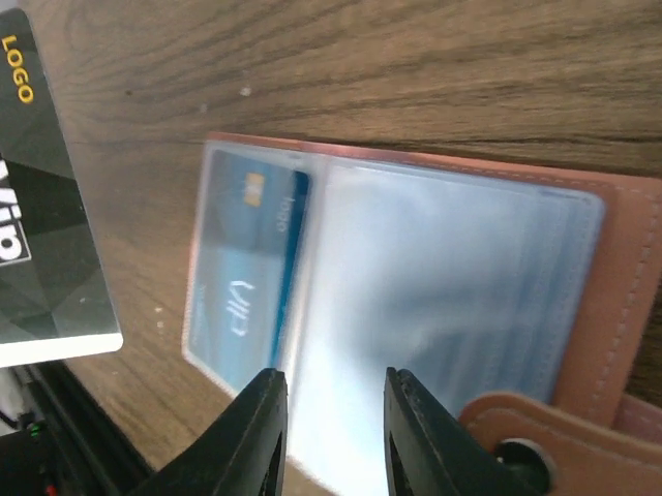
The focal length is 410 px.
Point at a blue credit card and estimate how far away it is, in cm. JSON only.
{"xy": [253, 212], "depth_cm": 14.0}
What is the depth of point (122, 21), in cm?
25.2
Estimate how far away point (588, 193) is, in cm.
7.8
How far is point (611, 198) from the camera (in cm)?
7.7
